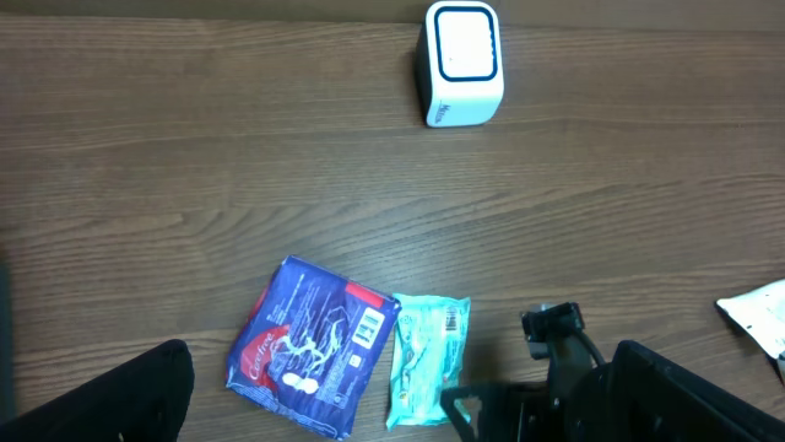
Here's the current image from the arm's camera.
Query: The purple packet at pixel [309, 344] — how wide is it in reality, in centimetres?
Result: Approx. 11.6 cm.
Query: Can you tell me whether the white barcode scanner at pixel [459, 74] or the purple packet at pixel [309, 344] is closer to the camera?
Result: The purple packet.
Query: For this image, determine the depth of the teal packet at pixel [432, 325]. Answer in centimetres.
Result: Approx. 40.1 cm.
